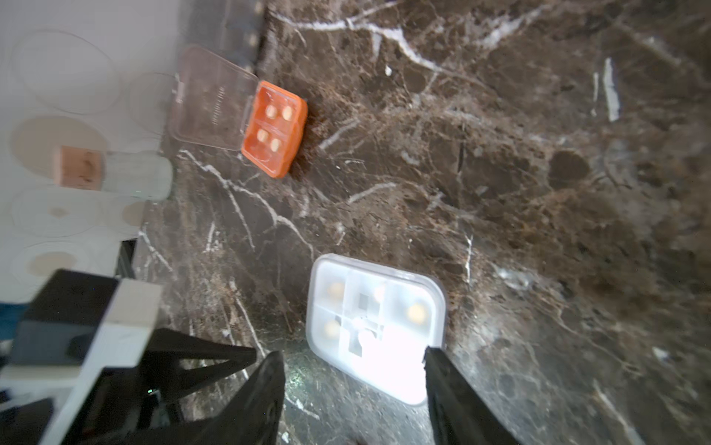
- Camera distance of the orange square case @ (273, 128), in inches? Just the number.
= 9.1
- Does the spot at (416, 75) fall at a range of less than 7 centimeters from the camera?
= No
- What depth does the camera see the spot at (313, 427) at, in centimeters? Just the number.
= 21.1
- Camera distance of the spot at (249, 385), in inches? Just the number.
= 2.9
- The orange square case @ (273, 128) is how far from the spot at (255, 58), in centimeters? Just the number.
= 9.0
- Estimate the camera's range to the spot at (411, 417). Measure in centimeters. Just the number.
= 16.3
